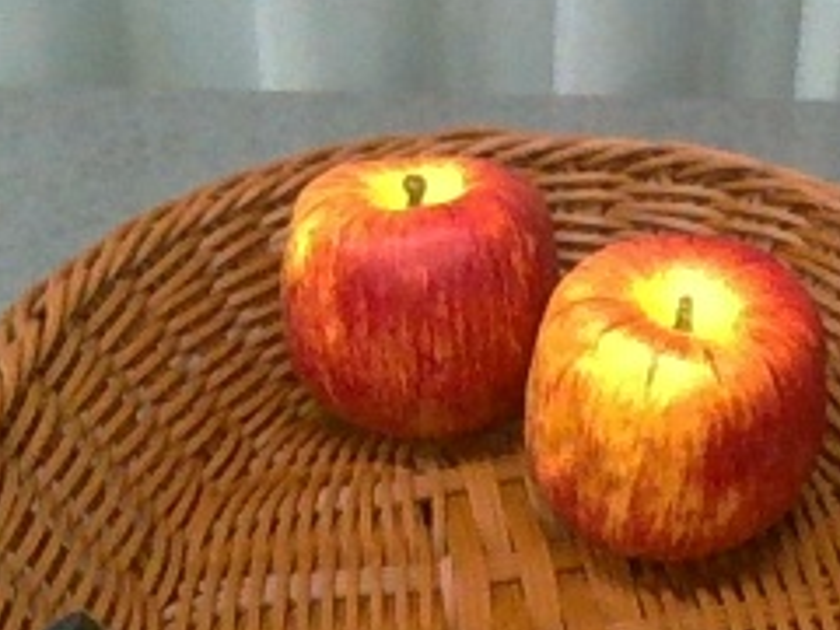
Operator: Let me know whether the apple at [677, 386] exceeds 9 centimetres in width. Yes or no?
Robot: No
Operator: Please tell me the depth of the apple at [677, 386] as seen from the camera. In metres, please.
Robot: 0.287
